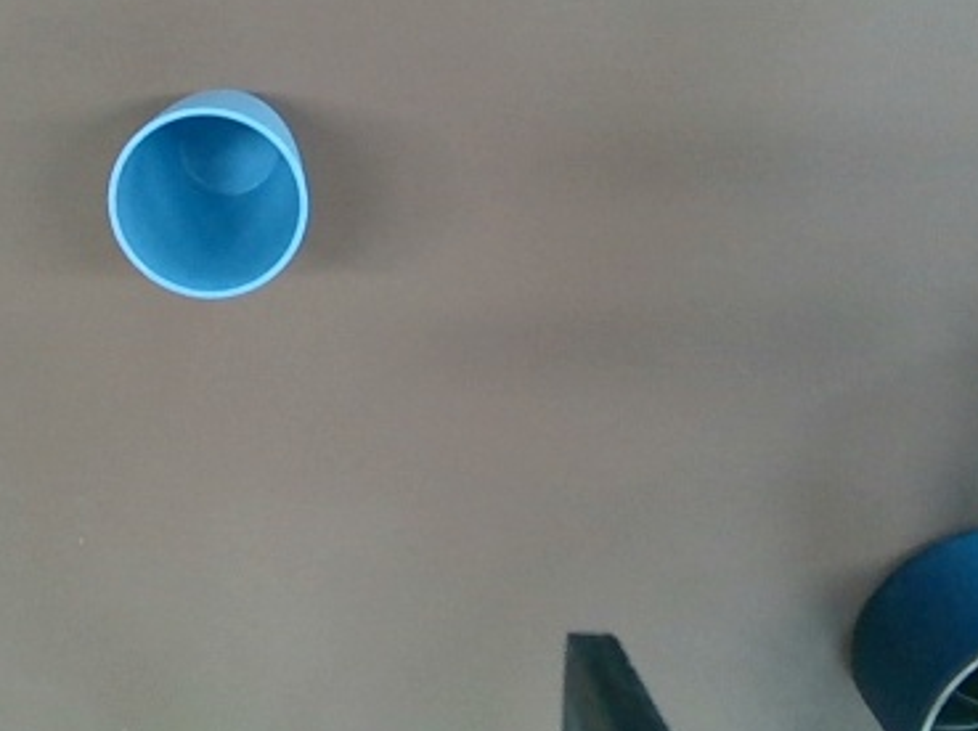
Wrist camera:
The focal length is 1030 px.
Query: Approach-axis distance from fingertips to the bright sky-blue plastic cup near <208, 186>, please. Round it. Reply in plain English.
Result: In the gripper's forward direction, the gap from the tips to the bright sky-blue plastic cup near <208, 186> measures 14 inches.
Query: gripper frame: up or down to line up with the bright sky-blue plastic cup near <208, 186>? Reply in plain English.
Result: For pointing at the bright sky-blue plastic cup near <208, 186>, the required vertical shift in the gripper frame is up.
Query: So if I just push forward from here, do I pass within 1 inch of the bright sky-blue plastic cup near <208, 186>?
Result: no
